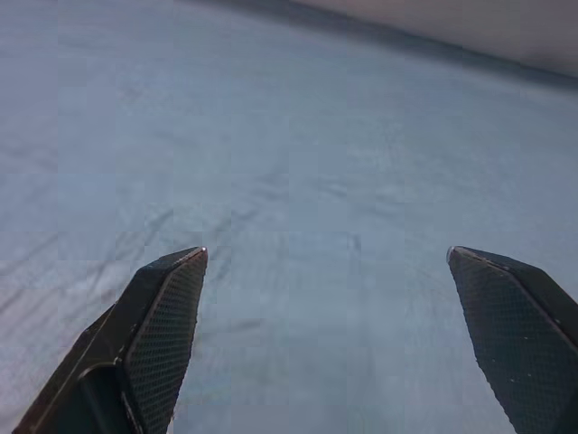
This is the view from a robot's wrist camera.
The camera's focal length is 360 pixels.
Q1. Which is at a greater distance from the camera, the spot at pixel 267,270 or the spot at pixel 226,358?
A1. the spot at pixel 267,270

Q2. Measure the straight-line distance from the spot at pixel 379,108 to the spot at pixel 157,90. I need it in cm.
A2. 20.9 cm

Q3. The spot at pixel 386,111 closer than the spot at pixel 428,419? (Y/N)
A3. N

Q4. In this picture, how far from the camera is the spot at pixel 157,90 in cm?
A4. 29.2 cm

